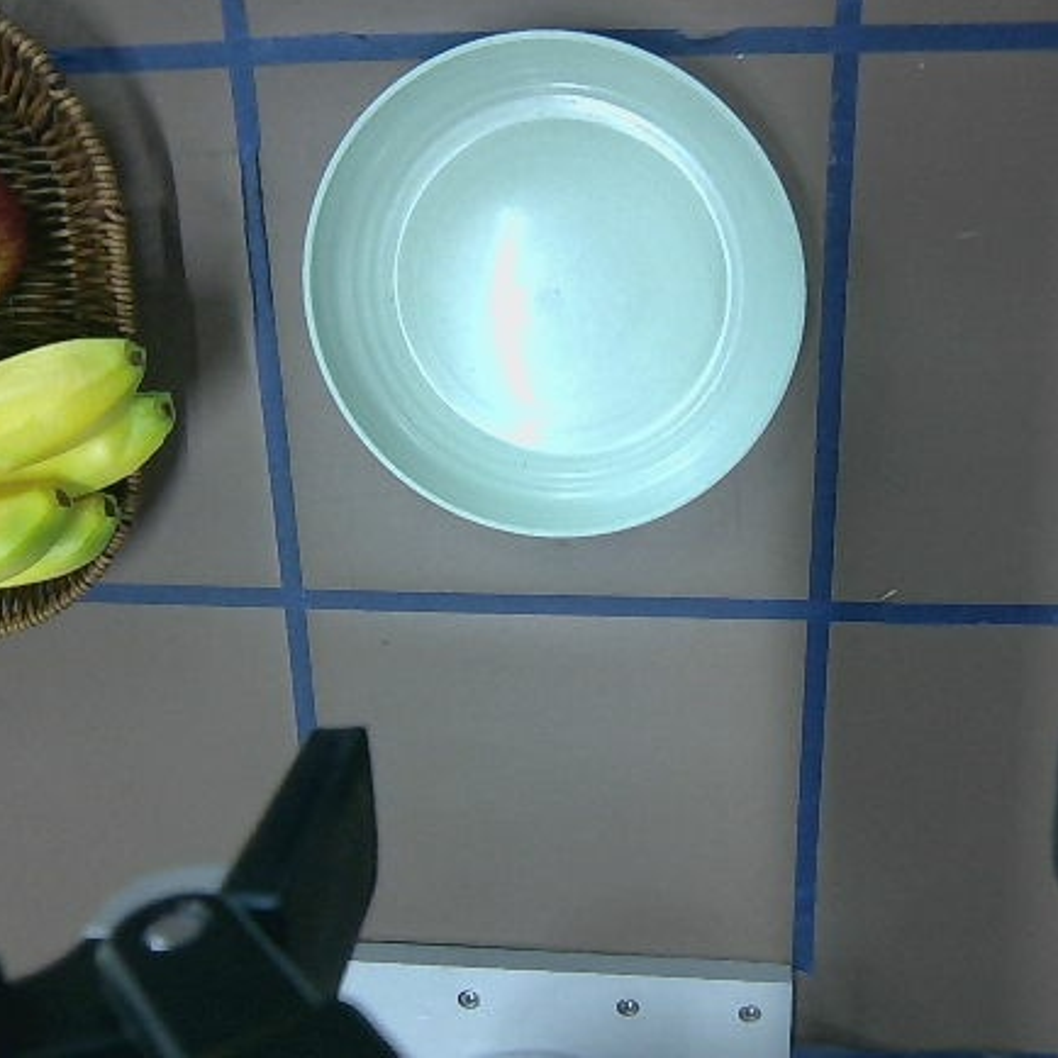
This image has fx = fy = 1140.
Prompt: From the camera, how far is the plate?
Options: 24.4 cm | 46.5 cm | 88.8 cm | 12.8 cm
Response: 46.5 cm

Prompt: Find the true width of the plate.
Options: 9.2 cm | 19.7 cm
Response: 19.7 cm

